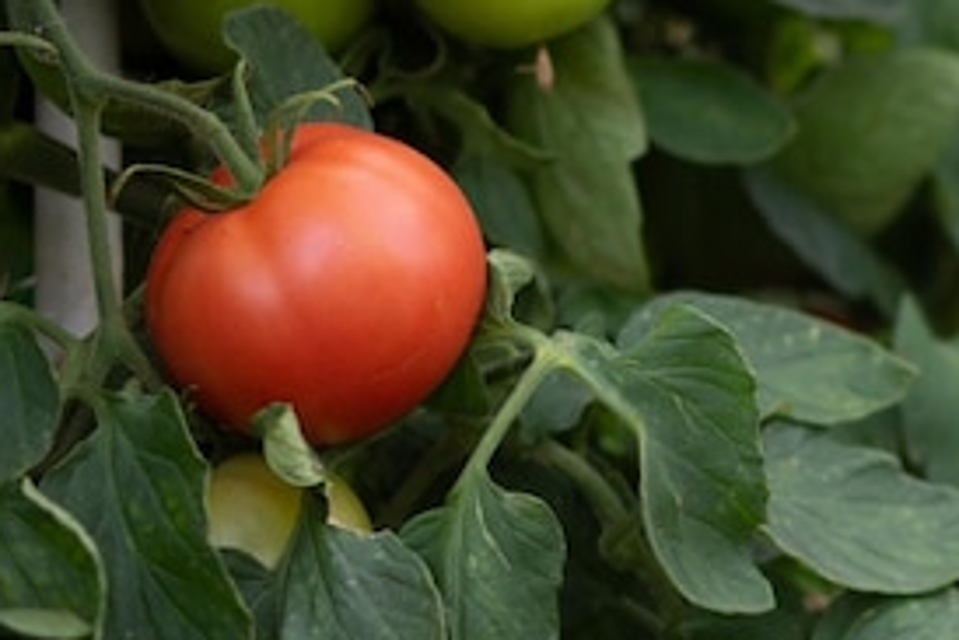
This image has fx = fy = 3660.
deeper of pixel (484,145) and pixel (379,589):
Pixel (484,145).
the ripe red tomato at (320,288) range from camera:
79.2 cm.
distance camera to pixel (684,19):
102.7 cm.
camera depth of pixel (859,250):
102.7 cm.
